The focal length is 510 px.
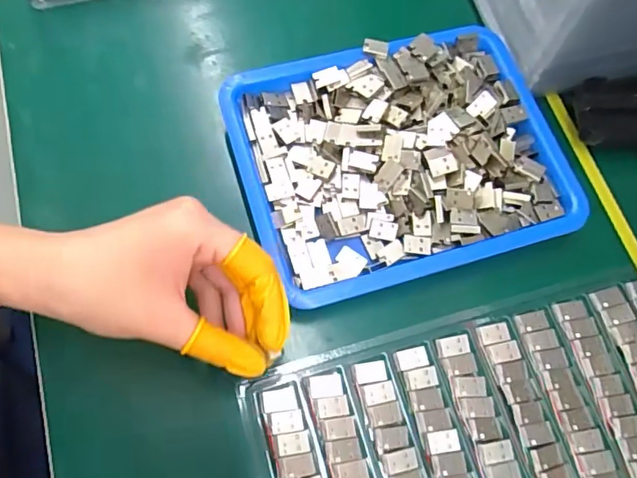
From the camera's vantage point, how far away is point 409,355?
0.316m

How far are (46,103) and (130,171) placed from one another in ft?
0.263

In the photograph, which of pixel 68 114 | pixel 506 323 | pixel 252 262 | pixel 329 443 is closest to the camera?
pixel 252 262

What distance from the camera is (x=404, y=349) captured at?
318 millimetres

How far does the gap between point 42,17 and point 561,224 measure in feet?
1.346

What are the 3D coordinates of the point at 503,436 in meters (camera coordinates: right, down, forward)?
(0.109, 0.116, 0.302)

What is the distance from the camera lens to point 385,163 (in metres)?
0.342

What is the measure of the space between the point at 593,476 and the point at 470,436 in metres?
0.074

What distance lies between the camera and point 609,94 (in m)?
0.387

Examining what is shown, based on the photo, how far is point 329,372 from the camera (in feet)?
1.011

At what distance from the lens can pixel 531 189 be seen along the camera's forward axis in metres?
0.345

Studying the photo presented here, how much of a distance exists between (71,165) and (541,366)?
333 millimetres

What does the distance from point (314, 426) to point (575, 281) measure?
0.197 m

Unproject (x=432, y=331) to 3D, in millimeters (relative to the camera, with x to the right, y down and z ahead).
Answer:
(73, 59, 327)

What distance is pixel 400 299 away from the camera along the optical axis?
0.344 metres

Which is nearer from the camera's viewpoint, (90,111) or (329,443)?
(329,443)

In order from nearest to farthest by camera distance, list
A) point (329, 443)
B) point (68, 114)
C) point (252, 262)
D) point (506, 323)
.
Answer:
point (252, 262) < point (329, 443) < point (506, 323) < point (68, 114)

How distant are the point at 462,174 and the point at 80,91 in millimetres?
278

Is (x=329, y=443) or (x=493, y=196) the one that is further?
(x=493, y=196)

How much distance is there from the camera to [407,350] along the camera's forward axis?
0.317 m

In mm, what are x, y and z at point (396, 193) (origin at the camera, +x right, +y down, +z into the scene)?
(53, -30, 346)

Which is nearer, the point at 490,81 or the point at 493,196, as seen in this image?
the point at 493,196

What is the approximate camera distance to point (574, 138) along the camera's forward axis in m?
0.378
